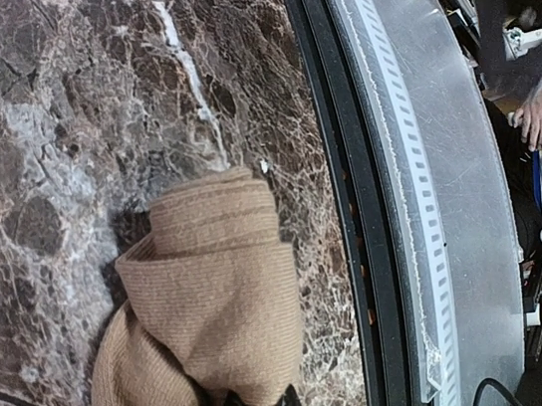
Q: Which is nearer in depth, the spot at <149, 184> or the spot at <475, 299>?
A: spot at <149, 184>
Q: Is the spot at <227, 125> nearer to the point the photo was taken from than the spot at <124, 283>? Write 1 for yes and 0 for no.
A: 0
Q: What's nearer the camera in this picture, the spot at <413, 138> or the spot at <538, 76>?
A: spot at <538, 76>
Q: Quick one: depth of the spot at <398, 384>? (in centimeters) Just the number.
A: 17.1
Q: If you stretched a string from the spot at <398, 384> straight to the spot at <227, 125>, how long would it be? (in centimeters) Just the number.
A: 16.8
